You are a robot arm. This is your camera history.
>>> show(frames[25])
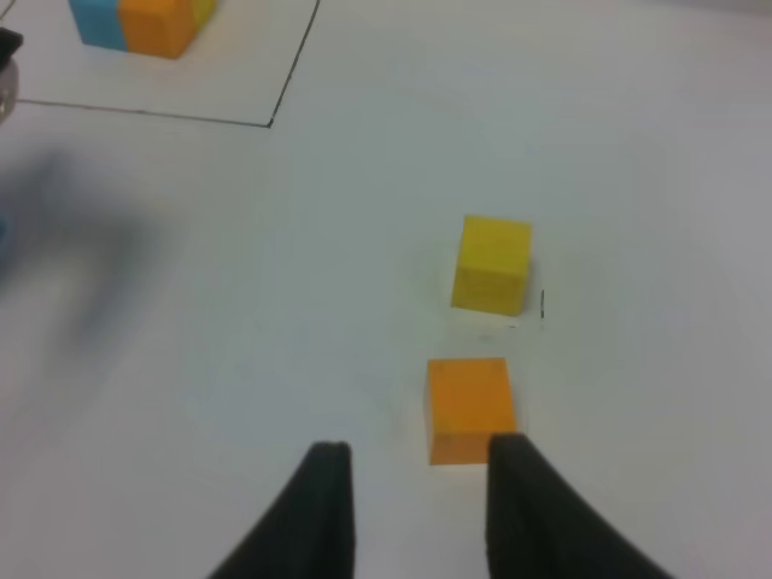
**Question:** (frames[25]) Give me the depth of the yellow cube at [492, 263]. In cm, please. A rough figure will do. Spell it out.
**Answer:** Forty-two centimetres

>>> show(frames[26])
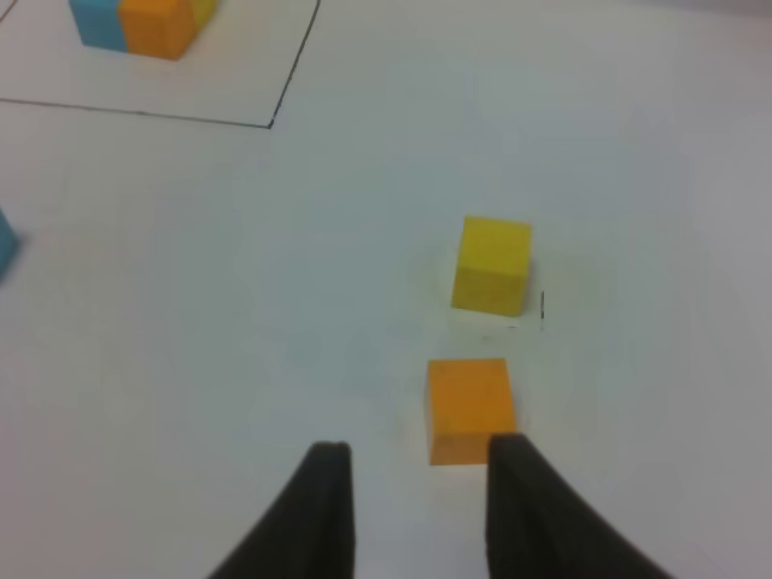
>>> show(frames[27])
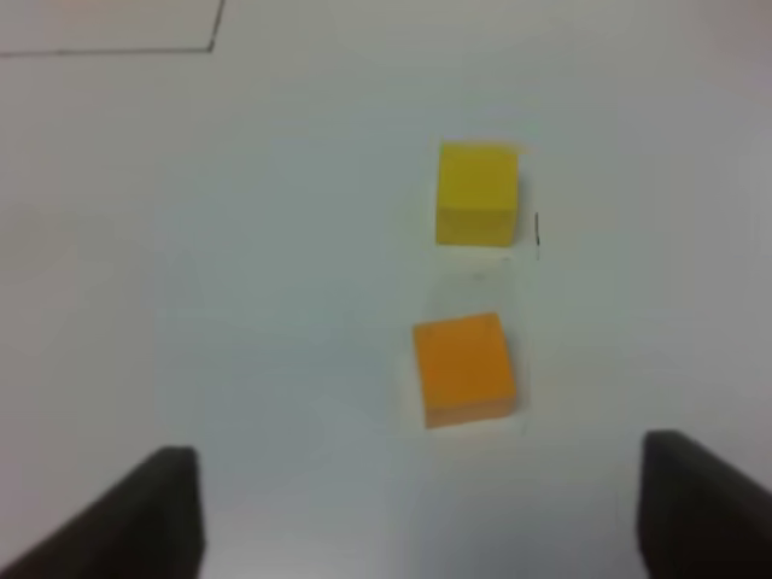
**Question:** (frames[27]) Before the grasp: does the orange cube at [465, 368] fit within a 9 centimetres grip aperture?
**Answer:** Yes

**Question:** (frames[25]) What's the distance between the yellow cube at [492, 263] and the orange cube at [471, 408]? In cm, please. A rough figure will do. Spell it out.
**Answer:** Nine centimetres

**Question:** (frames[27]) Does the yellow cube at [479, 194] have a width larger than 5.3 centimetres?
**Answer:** No

